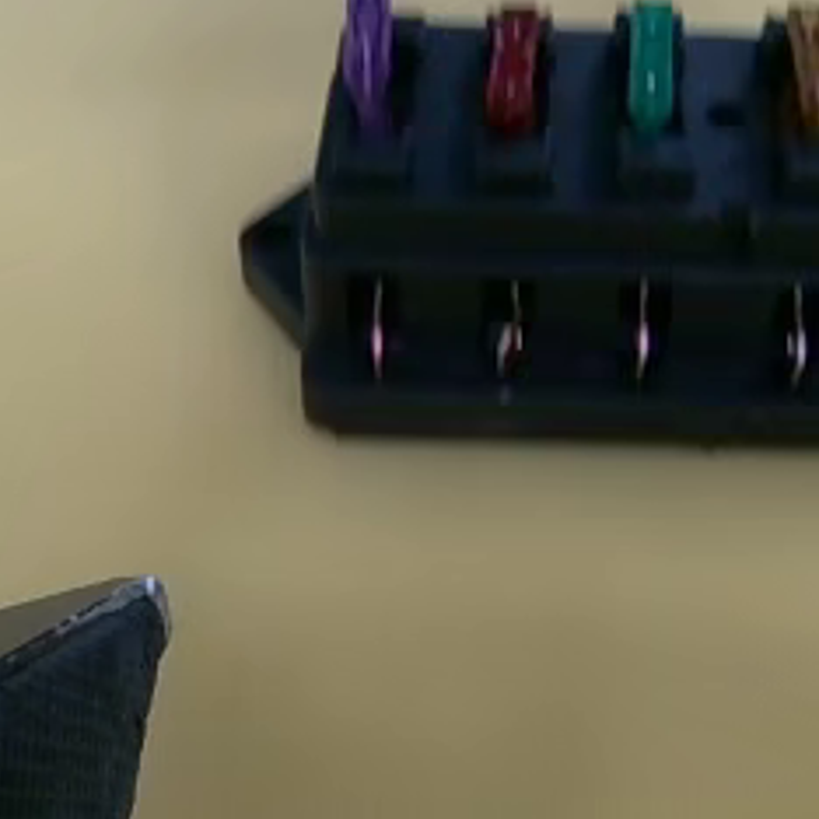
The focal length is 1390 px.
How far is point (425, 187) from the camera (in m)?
0.15
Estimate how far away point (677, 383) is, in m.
0.16
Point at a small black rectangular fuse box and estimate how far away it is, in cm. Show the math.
Location: (631, 229)
Endpoints: (687, 438), (719, 37)
Size in the image = sqrt((719 - 687)^2 + (438 - 37)^2) = 402 px
Actual size ≈ 4.8 cm
Depth = focal length * actual size / size in the image = 1390 * 4.8 / 402 = 16.6 cm
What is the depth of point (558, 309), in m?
0.16
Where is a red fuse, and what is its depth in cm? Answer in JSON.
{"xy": [516, 29], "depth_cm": 16.0}
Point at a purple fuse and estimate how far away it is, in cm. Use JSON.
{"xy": [369, 47], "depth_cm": 15.8}
